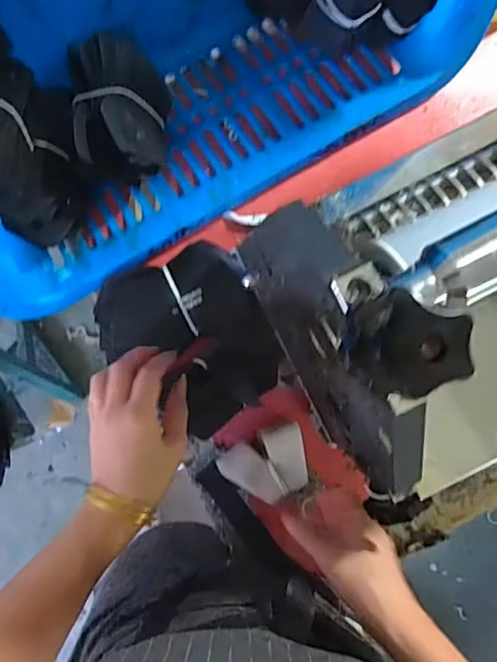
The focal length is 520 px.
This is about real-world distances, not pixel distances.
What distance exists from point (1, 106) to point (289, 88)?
272 millimetres

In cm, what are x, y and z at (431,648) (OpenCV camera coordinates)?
(12.2, 21.6, 36.5)

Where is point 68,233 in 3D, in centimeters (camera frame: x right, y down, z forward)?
(-16.8, -9.0, 46.4)

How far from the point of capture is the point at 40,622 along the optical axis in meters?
0.320

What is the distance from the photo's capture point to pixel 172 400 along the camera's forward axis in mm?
418

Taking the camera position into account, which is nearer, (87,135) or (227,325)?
(87,135)

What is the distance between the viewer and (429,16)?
1.624 ft

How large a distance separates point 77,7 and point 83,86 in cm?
7.0

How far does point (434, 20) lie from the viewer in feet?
1.618

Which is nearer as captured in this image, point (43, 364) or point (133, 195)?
point (133, 195)

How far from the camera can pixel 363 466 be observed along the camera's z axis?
39.8 centimetres

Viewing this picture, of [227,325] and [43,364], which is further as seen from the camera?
[43,364]

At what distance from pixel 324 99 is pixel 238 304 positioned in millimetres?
215

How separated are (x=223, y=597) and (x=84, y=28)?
51.4 cm

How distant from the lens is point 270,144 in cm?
50.2

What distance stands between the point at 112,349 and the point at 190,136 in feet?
0.728

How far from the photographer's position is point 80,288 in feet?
1.570

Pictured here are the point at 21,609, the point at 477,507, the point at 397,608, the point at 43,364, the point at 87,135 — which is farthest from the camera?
the point at 43,364

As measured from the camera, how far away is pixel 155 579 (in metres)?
0.516

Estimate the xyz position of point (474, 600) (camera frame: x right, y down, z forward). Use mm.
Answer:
(569, 690, 1385)

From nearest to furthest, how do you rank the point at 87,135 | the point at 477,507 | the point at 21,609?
the point at 21,609, the point at 87,135, the point at 477,507

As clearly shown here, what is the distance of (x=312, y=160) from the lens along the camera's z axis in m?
0.506

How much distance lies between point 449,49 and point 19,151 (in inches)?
15.40
